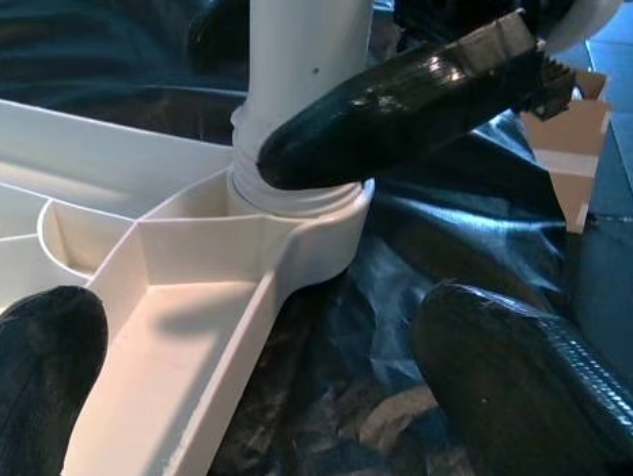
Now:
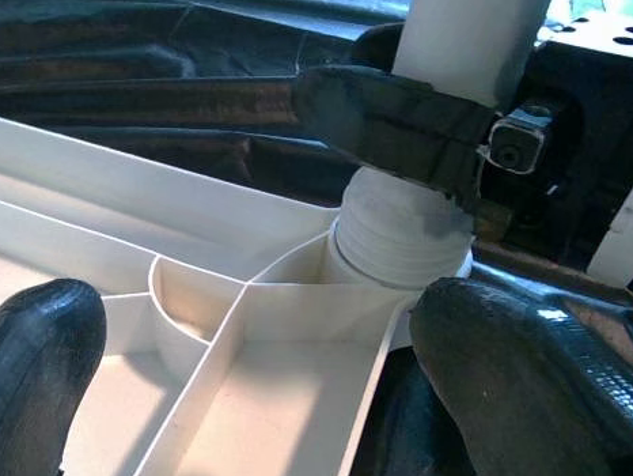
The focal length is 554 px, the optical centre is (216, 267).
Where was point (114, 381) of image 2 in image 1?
hidden
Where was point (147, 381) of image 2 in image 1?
hidden
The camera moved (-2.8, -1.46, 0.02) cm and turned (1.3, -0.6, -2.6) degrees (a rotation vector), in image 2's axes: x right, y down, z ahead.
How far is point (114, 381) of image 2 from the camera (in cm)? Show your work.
In image 1: hidden, so can't triangulate
Depth by eye ~ 19.6 cm
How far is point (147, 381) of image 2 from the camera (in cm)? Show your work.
In image 1: hidden, so can't triangulate
Depth by eye ~ 19.5 cm
